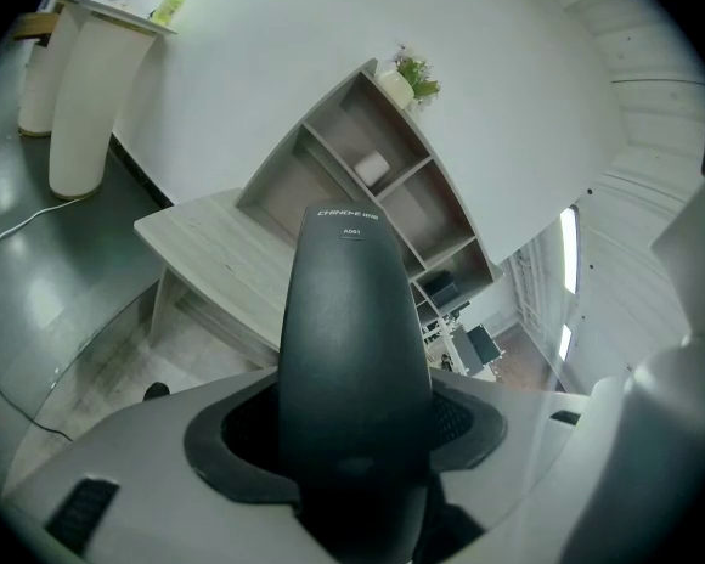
How far is the spot at pixel (462,203) away from the black handset at (353,353)?
Answer: 621 mm
